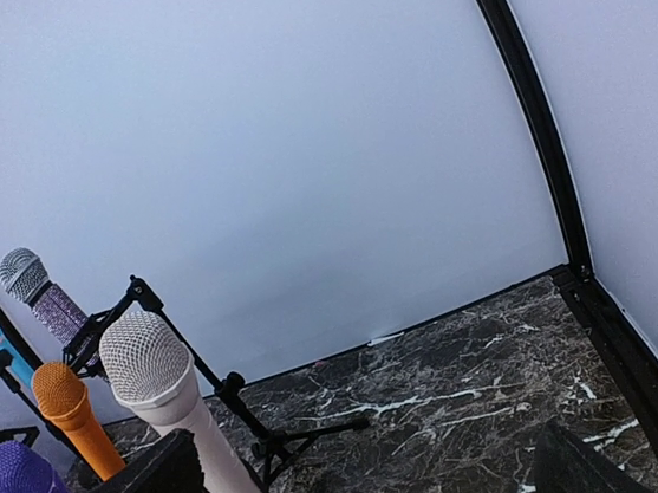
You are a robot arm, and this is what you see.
Along the approach vector, what's the offset from the TCP to the orange microphone at (x=62, y=395)?
A: 0.11 m
B: 0.25 m
A
Would the gripper have to move left or right to meet the orange microphone at (x=62, y=395)?
A: left
B: right
A
In the approach direction, what's the distance between the fingertips and the tripod at (x=272, y=445)?
A: 0.13 m
B: 0.07 m
C: 0.46 m
D: 0.24 m
D
Which way should I jog the tool to line it up with the tripod at (x=272, y=445), left or right?
A: right
B: left
B
